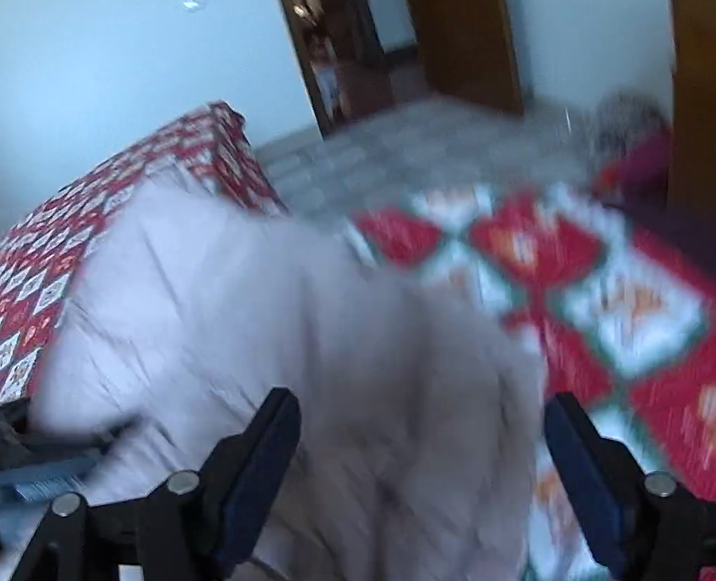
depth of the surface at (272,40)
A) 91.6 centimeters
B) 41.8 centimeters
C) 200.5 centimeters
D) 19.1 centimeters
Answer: C) 200.5 centimeters
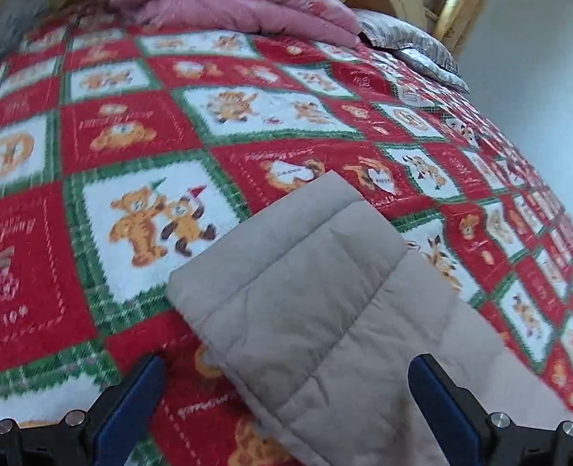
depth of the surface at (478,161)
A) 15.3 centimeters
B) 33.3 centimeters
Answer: B) 33.3 centimeters
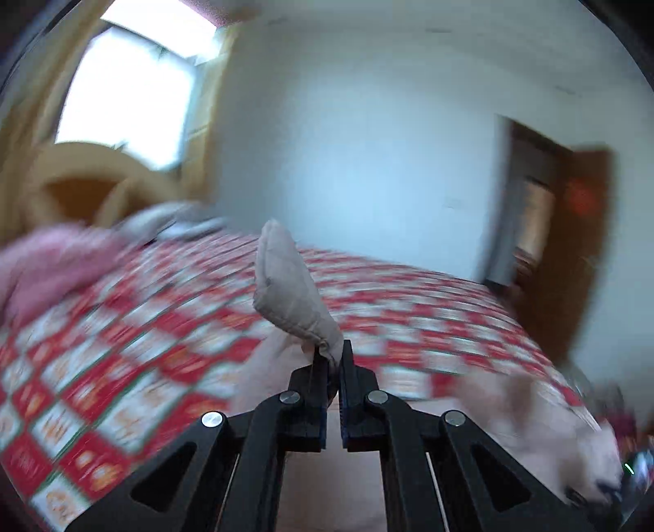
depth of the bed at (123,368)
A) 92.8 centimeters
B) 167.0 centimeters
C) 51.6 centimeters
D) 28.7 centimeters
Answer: D) 28.7 centimeters
